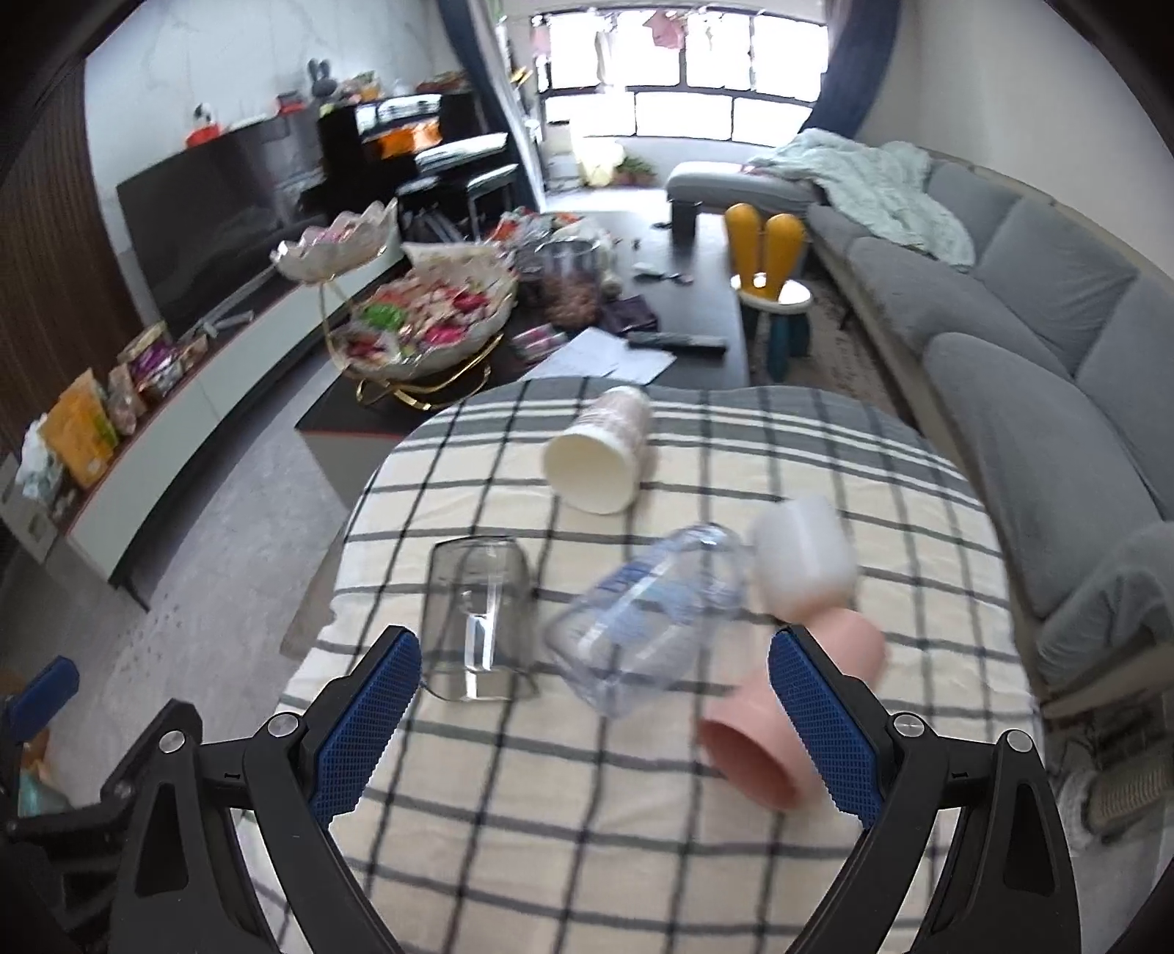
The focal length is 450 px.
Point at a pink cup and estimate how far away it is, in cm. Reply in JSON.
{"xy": [739, 723], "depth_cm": 18.3}
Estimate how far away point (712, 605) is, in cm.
24.6
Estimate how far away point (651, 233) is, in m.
1.11
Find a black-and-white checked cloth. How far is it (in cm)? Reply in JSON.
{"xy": [536, 826], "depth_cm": 20.7}
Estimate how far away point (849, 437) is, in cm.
38.7
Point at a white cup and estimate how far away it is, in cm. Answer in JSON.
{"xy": [593, 465], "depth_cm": 31.9}
